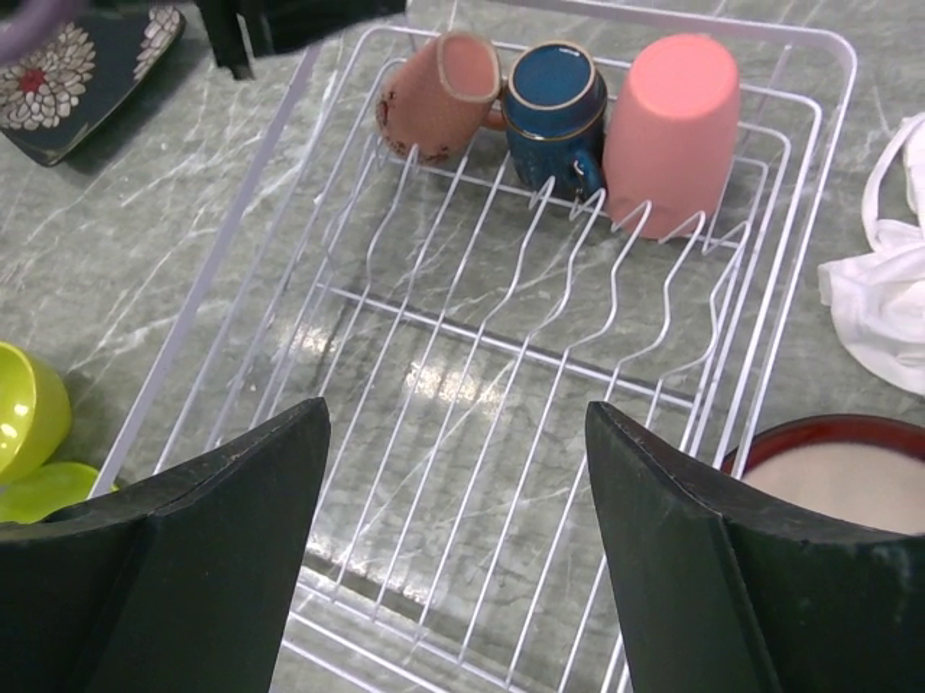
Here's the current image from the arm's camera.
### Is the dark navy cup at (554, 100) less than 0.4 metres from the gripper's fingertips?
Yes.

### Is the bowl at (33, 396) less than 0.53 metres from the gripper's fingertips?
Yes.

